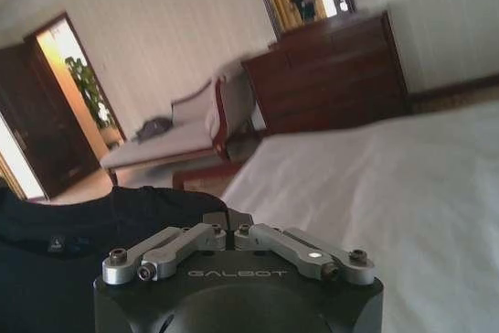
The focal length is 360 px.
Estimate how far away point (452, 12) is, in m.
2.60
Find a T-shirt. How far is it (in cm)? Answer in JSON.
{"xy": [306, 10], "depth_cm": 301.6}
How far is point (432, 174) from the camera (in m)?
0.91
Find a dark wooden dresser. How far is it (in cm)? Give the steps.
Pixel: (331, 75)
Opposite edges: (256, 94), (398, 58)
Span in the image = √((398 − 256)² + (94 − 58)²) = 146 px
True span ≈ 108.3 cm
Distance from the camera = focal length × true span / span in the image = 360 × 108.3 / 146 = 267.0 cm
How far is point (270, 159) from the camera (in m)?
1.41
